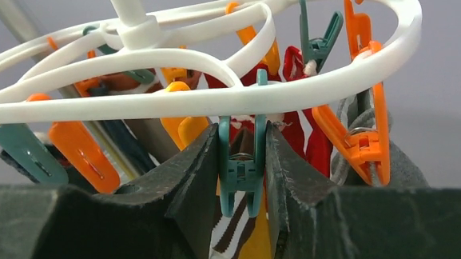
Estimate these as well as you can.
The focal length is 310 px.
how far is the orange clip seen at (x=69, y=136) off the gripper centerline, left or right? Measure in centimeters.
About 10.6 centimeters left.
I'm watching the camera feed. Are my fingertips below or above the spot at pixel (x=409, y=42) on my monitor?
In the photo, the fingertips are below the spot at pixel (x=409, y=42).
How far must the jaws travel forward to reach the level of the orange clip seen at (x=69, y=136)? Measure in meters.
The orange clip seen at (x=69, y=136): 0.018 meters.
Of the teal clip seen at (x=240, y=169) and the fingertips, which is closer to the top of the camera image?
The fingertips are closer to the top edge than the teal clip seen at (x=240, y=169).
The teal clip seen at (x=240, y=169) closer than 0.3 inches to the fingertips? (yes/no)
No
